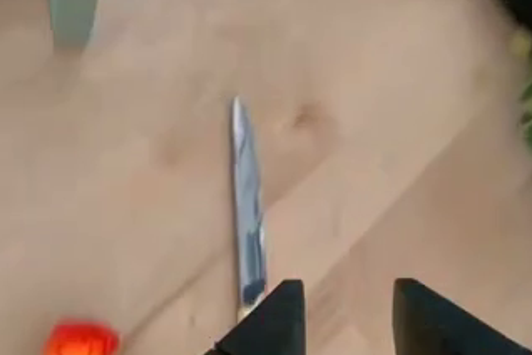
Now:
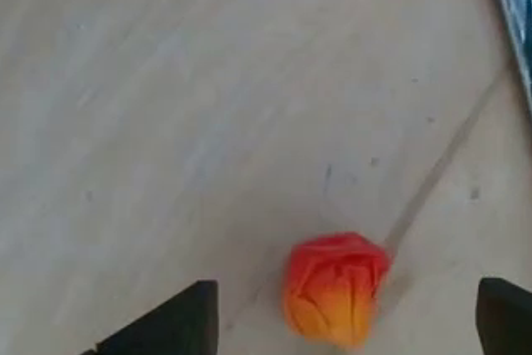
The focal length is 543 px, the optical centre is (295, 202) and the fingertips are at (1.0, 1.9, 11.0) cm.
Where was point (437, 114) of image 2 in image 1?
[179, 264]
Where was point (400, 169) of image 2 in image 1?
[146, 293]
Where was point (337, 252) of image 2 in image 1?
[85, 327]
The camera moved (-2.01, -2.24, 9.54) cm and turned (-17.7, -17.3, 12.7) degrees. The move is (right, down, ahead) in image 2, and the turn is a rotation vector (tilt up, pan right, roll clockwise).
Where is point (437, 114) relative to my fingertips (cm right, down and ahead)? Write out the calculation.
Same point in image 1: (179, 264)
Lens distortion: small
Without the rotation = (179, 264) rotated by (17.7, 17.3, -12.7) degrees = (342, 101)
Parallax in x = 342 − 437 = -95 px
Pixels from centre = 342 − 295 = 47 px
Depth = (focal length × move right − pixels from centre × move ahead) ÷ parallax = (543 × (-2.01) − 47 × 9.54) ÷ (-95) = (-1091.43 − 448.38) ÷ (-95) = -1539.81 ÷ (-95) = 16.2 cm
Right of the camera = (x − centre x) × depth ÷ focal length = (437 − 295) × 16.2 ÷ 543 = 4.2 cm
Down from the camera = (y − centre y) × depth ÷ focal length = (114 − 202) × 16.2 ÷ 543 = -2.6 cm
From the fingertips = (right, down, depth) − fingertips = (4.2, -2.6, 16.2) − (1.0, 1.9, 11.0) = (3.2, -4.5, 5.2) cm
Would the fingertips close on that exact spot? no
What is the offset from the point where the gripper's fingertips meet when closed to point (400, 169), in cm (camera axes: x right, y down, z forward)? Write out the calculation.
Same point in image 1: (146, 293)
Lens distortion: small
Without the rotation = (146, 293) rotated by (17.7, 17.3, -12.7) degrees = (318, 135)
Parallax in x = 318 − 400 = -82 px
Pixels from centre = 318 − 295 = 23 px
Depth = (focal length × move right − pixels from centre × move ahead) ÷ parallax = (543 × (-2.01) − 23 × 9.54) ÷ (-82) = (-1091.43 − 219.42) ÷ (-82) = -1310.85 ÷ (-82) = 16.0 cm
Right of the camera = (x − centre x) × depth ÷ focal length = (400 − 295) × 16.0 ÷ 543 = 3.1 cm
Down from the camera = (y − centre y) × depth ÷ focal length = (169 − 202) × 16.0 ÷ 543 = -1.0 cm
From the fingertips = (right, down, depth) − fingertips = (3.1, -1.0, 16.0) − (1.0, 1.9, 11.0) = (2.1, -2.9, 5.0) cm
Would the fingertips close on that exact spot? no
